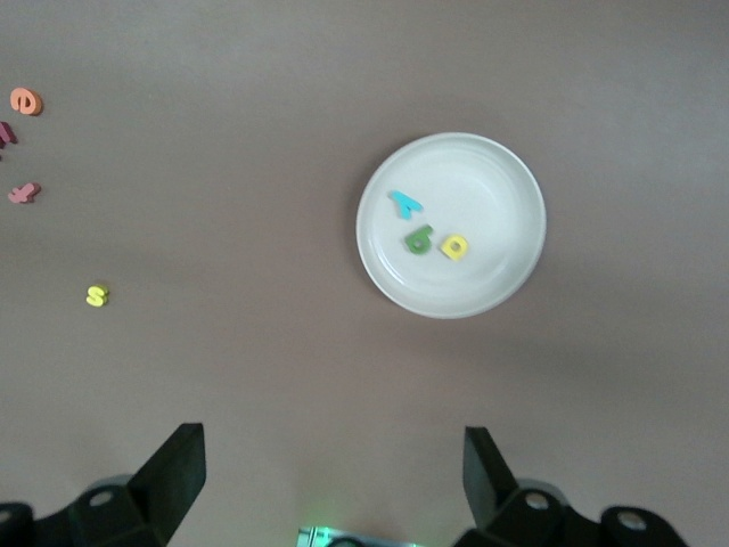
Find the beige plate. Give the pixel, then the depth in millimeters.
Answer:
(501, 171), 458 millimeters

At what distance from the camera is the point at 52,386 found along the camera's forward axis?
57.0cm

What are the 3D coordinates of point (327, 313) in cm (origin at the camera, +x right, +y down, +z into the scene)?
(-4.8, 4.6, 52.7)

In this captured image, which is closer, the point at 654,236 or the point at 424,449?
the point at 654,236

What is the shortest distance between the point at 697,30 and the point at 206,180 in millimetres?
515

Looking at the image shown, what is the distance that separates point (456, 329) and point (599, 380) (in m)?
0.19

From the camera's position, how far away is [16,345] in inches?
21.74

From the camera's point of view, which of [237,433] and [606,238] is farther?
[237,433]

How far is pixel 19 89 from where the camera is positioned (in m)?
0.45

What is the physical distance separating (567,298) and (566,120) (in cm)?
19.8

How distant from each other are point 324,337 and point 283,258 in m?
0.11

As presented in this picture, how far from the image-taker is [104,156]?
1.562 feet

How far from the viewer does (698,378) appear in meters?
0.54

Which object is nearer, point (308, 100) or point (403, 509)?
point (308, 100)

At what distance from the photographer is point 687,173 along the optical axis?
464 mm

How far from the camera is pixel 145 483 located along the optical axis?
11.3cm

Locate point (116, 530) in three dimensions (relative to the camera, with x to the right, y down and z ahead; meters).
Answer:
(-0.055, 0.056, 0.095)

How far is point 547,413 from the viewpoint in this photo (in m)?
0.56
